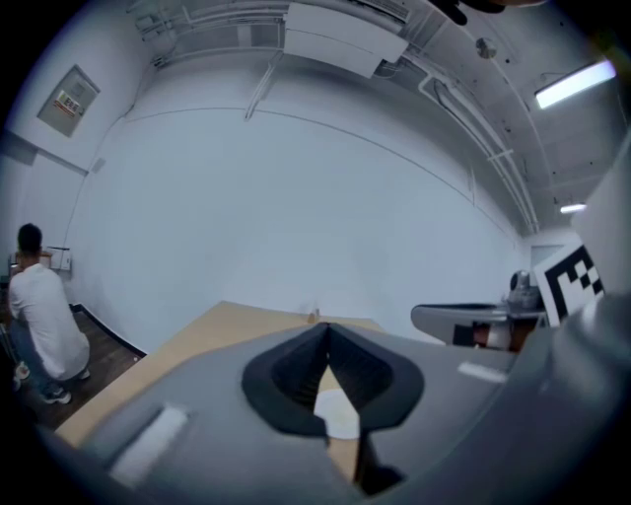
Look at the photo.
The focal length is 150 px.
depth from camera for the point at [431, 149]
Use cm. 113.1 centimeters.
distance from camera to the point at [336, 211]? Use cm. 88.6 centimeters.
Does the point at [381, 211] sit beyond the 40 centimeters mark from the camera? Yes.
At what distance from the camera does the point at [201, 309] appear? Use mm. 702 millimeters.
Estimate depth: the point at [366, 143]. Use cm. 94.7 centimeters.
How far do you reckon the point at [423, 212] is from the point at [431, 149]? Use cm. 79.8 centimeters.
